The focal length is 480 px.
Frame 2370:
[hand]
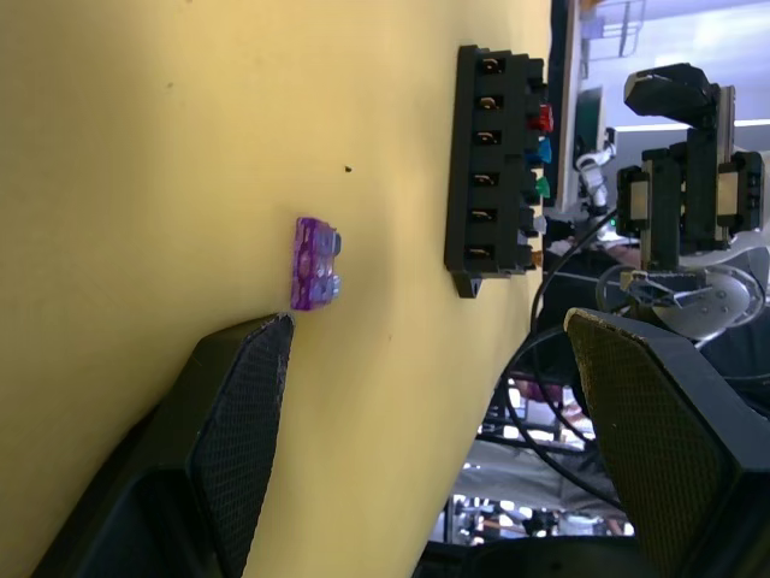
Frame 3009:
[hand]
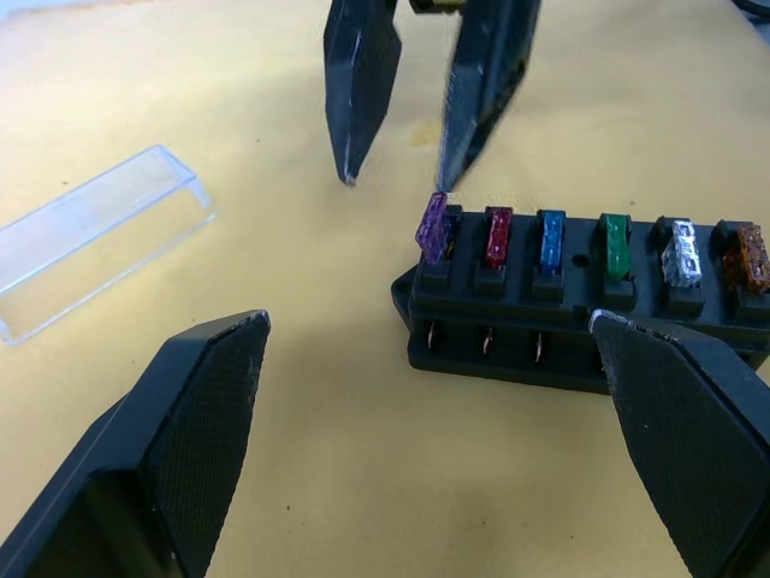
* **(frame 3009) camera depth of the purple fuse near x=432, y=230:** 5 inches
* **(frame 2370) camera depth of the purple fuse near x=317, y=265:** 4 inches
